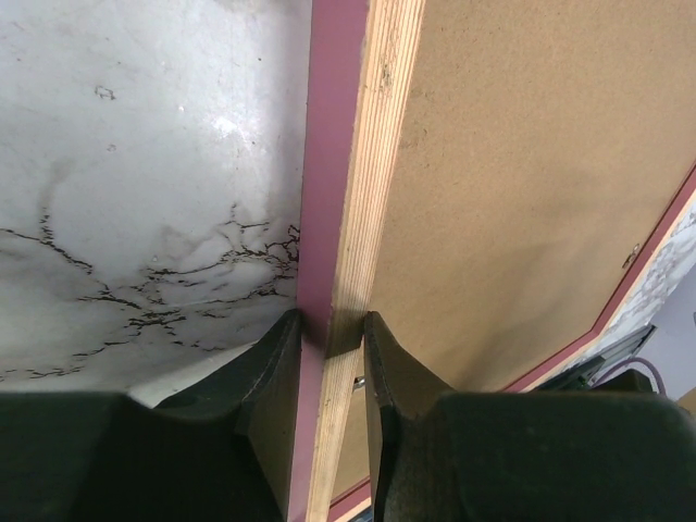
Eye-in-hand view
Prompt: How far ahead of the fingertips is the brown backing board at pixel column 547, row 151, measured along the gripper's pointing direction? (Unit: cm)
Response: 7.0 centimeters.

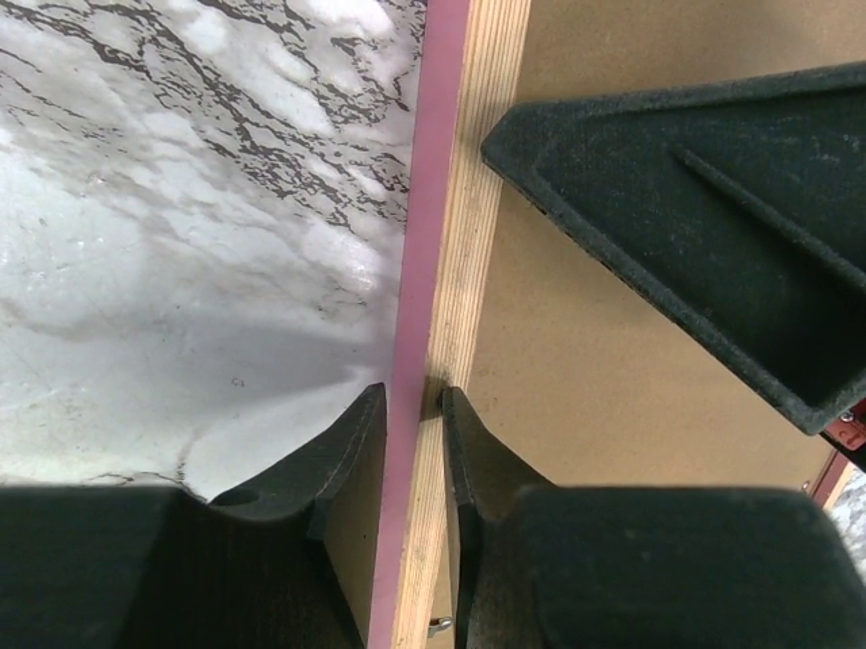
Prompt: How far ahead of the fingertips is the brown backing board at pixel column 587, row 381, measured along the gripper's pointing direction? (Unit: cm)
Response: 3.3 centimeters.

